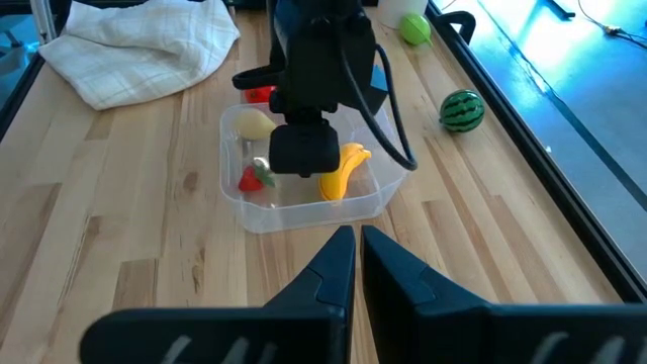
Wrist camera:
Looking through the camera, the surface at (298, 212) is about 36.4 centimetres away.
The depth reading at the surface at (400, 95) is 56.2 centimetres.
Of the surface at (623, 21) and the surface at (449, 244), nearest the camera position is the surface at (449, 244).
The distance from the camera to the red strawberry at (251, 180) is 41.5 centimetres.
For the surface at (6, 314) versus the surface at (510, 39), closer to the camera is the surface at (6, 314).
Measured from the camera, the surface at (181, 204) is 40.0 centimetres away.
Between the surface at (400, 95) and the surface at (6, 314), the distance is 57.1 centimetres.
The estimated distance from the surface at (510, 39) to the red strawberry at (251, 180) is 318.9 centimetres.
